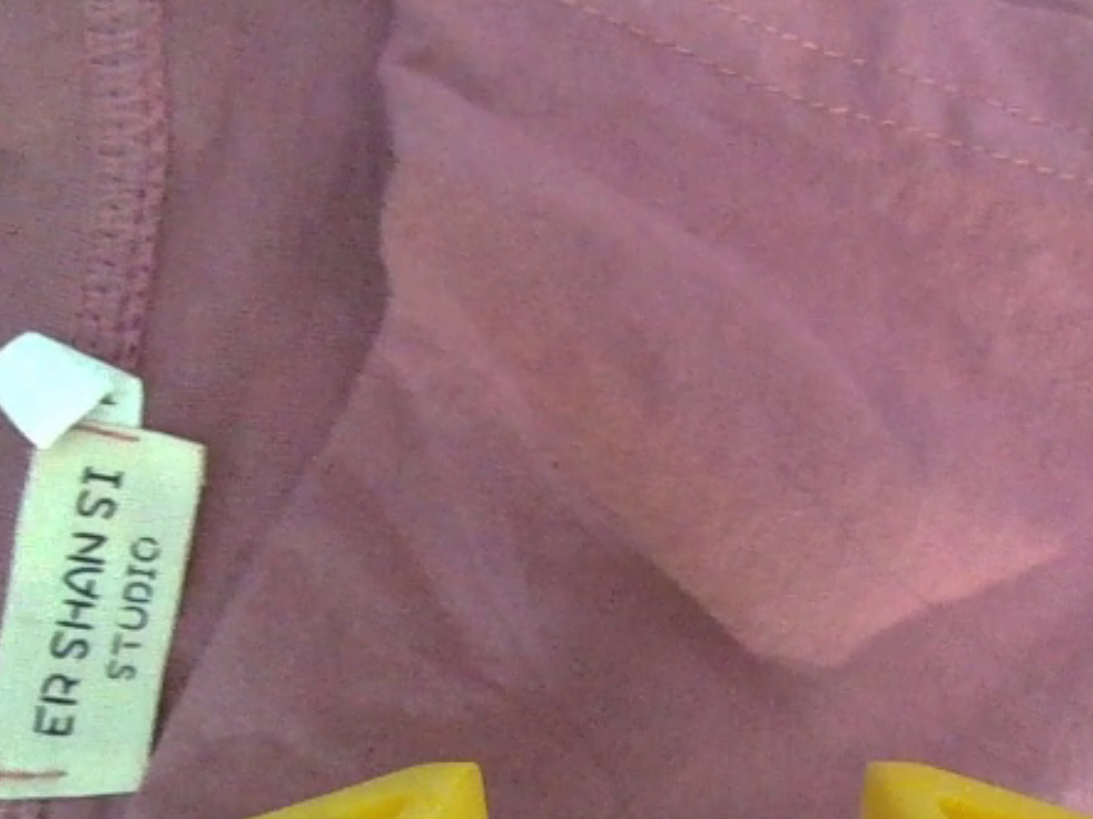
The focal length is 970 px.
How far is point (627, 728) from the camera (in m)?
0.118
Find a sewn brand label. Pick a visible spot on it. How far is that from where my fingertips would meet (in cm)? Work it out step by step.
Where the fingertips would meet: at (672, 817), depth ≈ 9.3 cm
Sewn brand label: at (87, 613), depth ≈ 10.5 cm
Forward = object depth − fingertip depth = 10.5 − 9.3 = 1.2 cm
Right of the fingertips ≈ -6.4 cm
Down from the fingertips ≈ -1.8 cm
Straight-line distance = √(forward² + right² + down²) = √(1.2² + (-6.4)² + (-1.8)²) = 6.8 cm
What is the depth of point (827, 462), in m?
0.122
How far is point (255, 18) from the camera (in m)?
0.106
